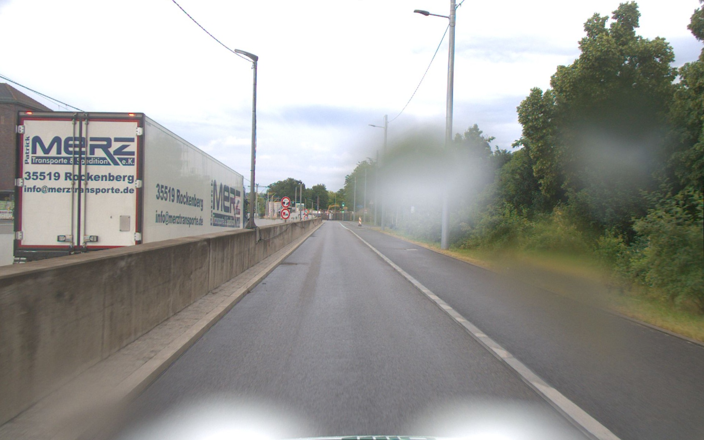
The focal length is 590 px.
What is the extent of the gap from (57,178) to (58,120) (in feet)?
3.49

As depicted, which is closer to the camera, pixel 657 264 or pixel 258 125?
pixel 657 264

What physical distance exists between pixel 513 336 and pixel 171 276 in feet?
14.6

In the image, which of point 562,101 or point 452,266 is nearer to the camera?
point 452,266

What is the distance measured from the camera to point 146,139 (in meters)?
12.5

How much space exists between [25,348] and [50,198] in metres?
7.85

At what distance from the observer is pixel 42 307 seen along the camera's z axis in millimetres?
4301

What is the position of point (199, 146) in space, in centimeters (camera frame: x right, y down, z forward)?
(-461, -195, 1724)

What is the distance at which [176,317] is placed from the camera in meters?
7.73

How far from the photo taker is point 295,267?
54.0 feet

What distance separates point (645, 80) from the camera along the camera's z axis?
22.6m

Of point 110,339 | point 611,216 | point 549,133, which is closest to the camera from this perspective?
point 110,339

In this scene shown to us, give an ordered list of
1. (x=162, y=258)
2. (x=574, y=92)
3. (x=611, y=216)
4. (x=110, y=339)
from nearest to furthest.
1. (x=110, y=339)
2. (x=162, y=258)
3. (x=611, y=216)
4. (x=574, y=92)

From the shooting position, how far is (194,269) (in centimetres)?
914

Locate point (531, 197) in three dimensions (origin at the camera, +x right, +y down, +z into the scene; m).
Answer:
(8.60, -0.89, 29.27)

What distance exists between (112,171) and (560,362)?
9.14 metres

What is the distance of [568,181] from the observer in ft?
80.7

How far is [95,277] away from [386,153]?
54228mm

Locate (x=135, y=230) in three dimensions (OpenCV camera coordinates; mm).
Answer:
(-4439, 271, 11797)

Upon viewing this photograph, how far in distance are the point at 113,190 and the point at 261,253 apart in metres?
6.59

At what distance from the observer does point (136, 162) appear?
11905 millimetres

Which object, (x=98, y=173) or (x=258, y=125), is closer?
(x=98, y=173)

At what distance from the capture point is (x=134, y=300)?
635cm
